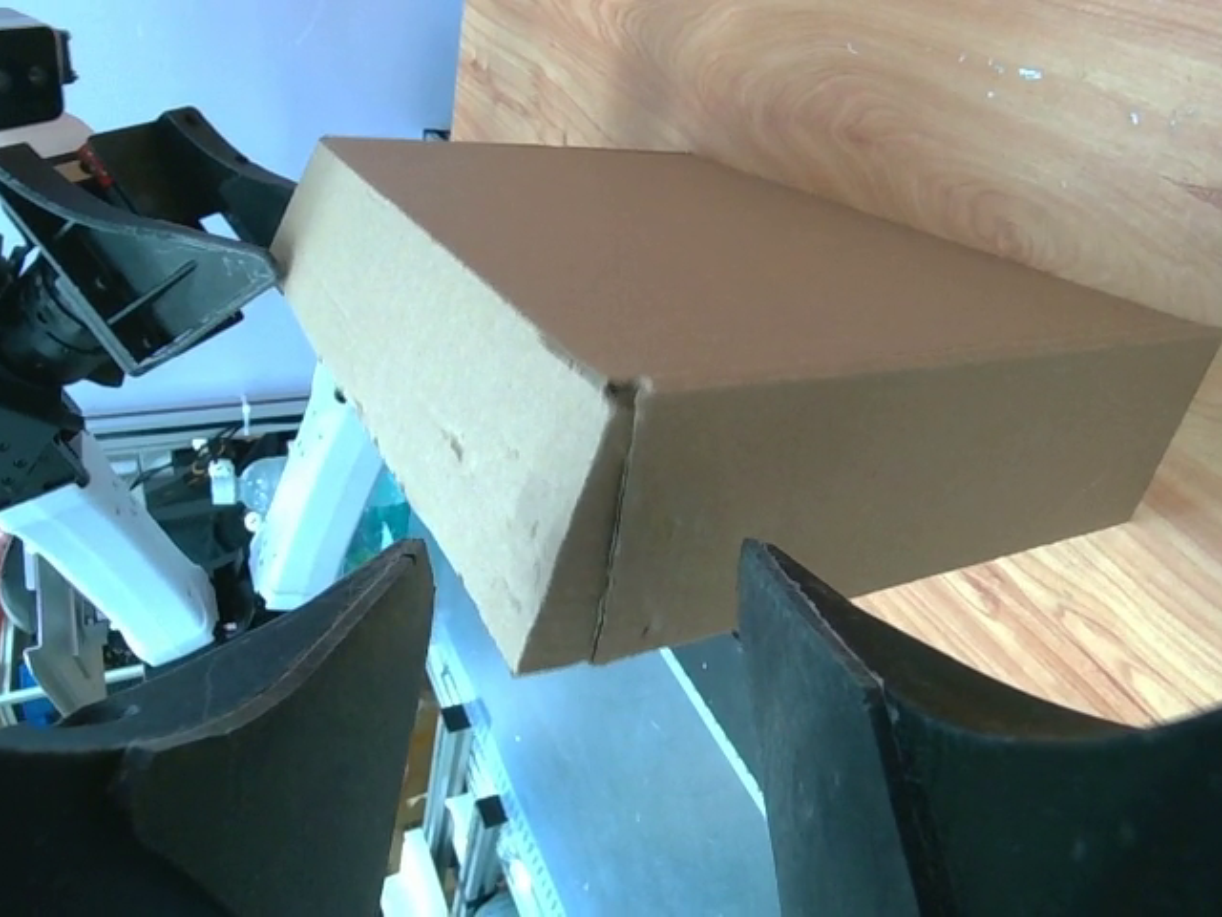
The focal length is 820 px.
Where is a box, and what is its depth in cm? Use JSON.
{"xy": [667, 362], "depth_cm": 15.5}
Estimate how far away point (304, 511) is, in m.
0.56
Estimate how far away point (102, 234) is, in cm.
33.5
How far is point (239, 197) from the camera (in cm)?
39.1
